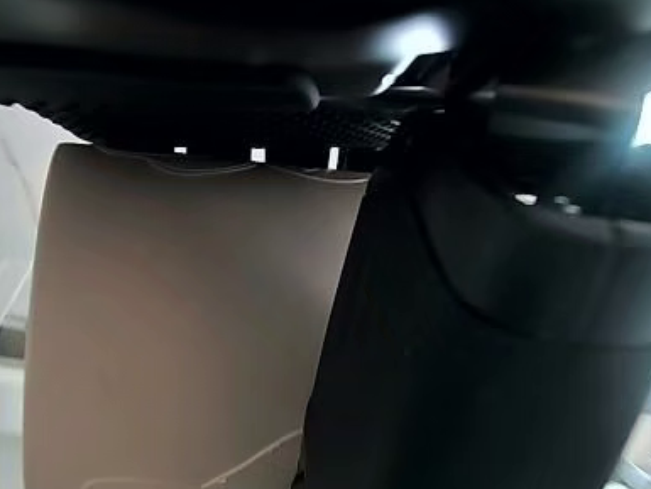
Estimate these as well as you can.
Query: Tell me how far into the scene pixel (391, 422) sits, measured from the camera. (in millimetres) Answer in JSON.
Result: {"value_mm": 64}
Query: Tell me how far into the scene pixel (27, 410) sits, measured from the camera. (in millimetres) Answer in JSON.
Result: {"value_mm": 88}
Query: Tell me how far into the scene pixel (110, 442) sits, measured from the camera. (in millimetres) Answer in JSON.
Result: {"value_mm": 90}
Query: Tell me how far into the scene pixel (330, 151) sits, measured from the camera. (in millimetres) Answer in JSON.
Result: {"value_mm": 99}
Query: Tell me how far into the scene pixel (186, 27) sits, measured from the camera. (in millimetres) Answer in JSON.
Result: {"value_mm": 49}
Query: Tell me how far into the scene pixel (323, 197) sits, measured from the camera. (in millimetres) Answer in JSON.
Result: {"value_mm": 96}
